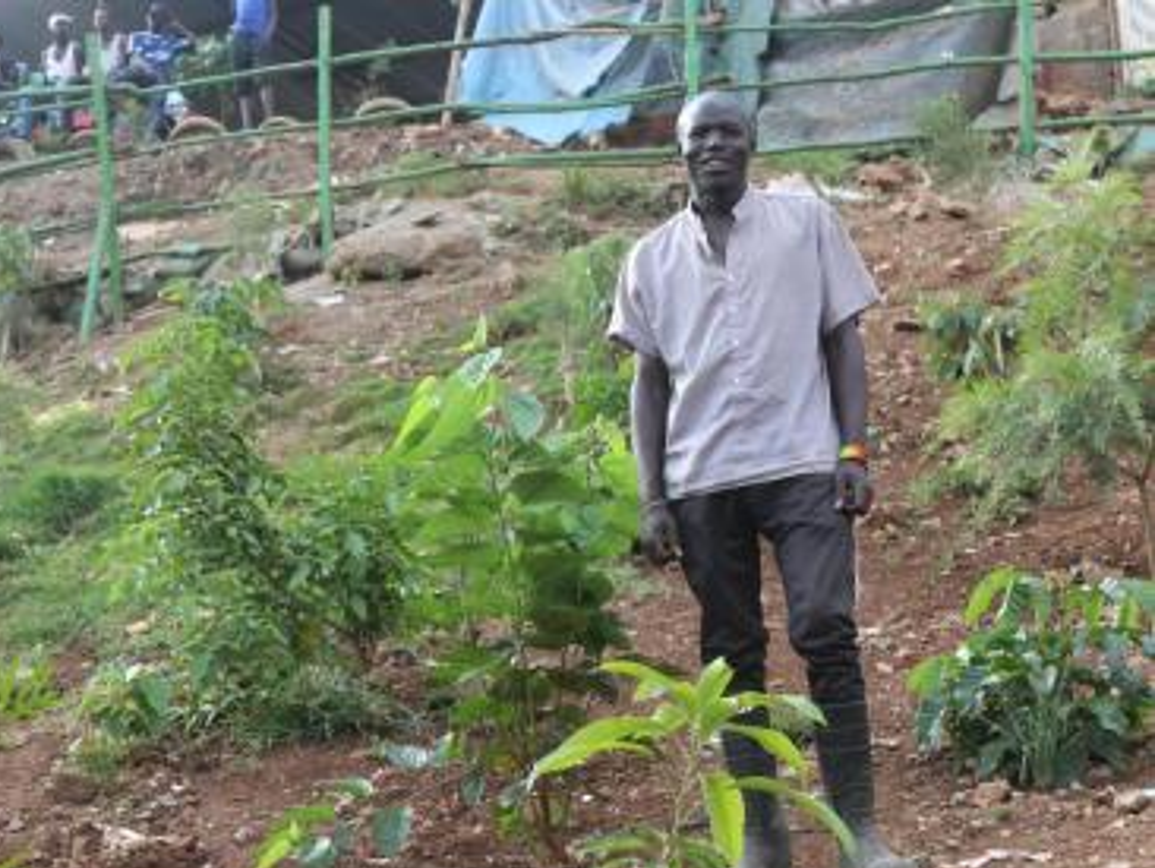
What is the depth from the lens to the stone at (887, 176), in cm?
1042.2
